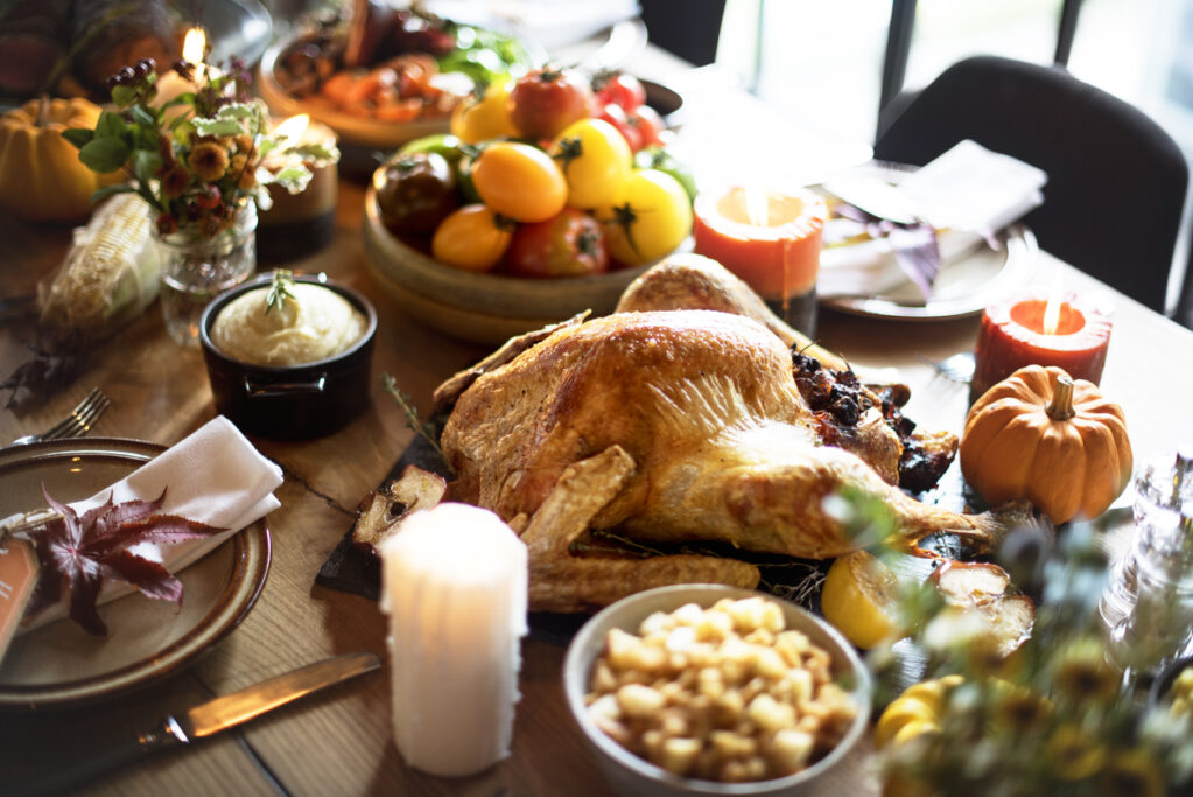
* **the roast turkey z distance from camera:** 1.00 m
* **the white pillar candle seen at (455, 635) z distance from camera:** 0.86 m
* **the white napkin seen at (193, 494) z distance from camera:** 1.04 m
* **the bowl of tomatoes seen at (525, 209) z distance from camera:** 1.25 m
